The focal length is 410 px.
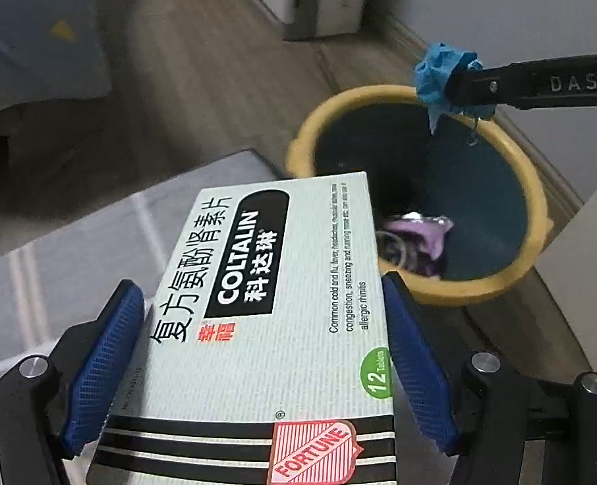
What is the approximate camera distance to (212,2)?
104.7 cm

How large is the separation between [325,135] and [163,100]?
0.520 metres

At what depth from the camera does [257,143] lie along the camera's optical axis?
73.1 cm

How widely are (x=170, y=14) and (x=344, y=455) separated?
120.7cm

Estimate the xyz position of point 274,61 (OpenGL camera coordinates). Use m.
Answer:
(-0.052, 0.423, -0.888)

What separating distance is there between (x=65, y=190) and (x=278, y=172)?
1.473ft

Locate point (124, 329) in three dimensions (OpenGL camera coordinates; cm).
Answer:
(-4.4, -2.4, -9.6)

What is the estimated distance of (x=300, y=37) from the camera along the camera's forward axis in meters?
0.942

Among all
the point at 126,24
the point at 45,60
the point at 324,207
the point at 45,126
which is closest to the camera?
the point at 324,207

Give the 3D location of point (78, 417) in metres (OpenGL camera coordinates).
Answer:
(-0.041, -0.036, -0.066)

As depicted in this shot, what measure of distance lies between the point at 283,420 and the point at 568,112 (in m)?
0.760

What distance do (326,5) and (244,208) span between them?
951 mm

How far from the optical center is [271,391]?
88 millimetres

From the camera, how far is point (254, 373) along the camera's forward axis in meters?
0.093

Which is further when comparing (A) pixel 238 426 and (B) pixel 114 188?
(B) pixel 114 188

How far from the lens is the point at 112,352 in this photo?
0.088 metres

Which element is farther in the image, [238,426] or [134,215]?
[134,215]

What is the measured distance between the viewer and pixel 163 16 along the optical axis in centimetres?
98.1

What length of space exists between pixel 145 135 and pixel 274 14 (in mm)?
516

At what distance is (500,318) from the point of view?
0.581 m

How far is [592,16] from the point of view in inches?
18.24

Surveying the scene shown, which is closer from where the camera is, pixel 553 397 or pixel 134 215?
pixel 553 397

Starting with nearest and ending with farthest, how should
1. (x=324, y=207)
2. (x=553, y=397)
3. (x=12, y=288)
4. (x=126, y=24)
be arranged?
1. (x=553, y=397)
2. (x=324, y=207)
3. (x=12, y=288)
4. (x=126, y=24)
